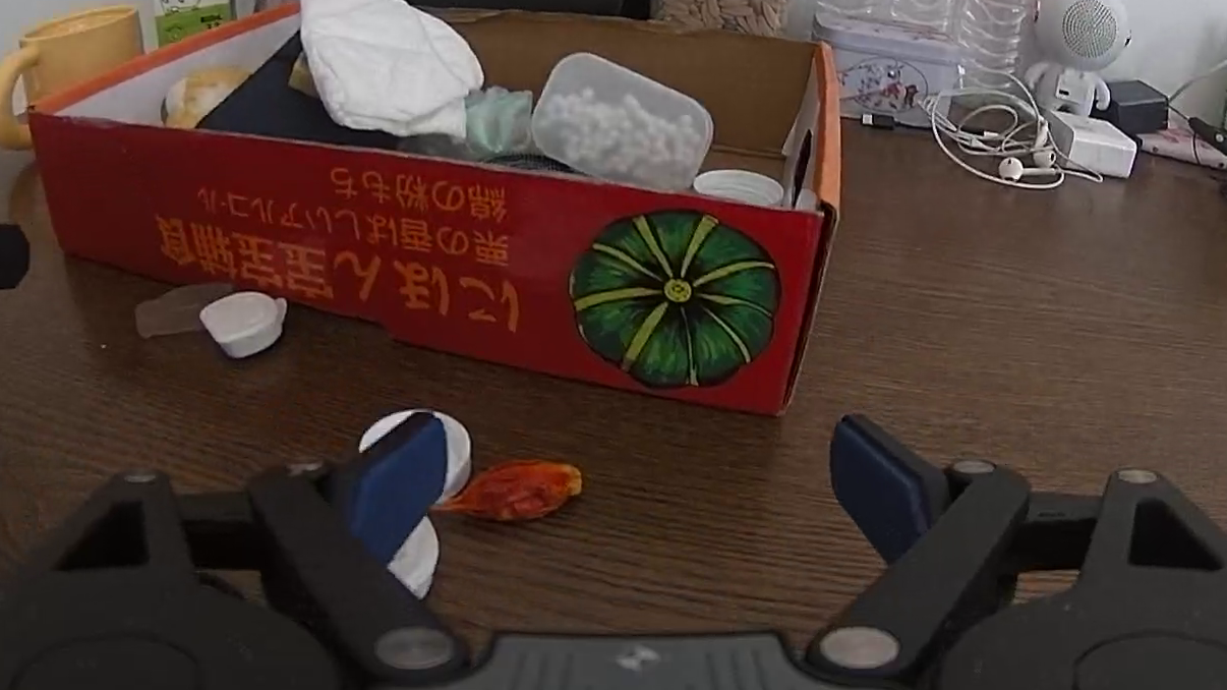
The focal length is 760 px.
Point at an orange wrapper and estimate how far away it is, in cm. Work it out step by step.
Position in the image: (523, 491)
Edge pixels: (459, 491), (582, 491)
Size in pixels = 582 − 459 = 123 px
Actual size ≈ 3.2 cm
Depth = focal length × actual size / size in pixels = 760 × 3.2 / 123 = 19.8 cm
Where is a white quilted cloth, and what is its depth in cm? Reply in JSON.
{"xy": [386, 68], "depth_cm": 27.6}
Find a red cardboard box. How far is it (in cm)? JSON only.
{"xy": [396, 246], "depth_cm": 22.6}
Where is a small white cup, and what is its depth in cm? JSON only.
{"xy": [243, 323], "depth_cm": 23.0}
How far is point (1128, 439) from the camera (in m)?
0.221
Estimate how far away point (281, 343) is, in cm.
24.1
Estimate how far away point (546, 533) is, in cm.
18.3
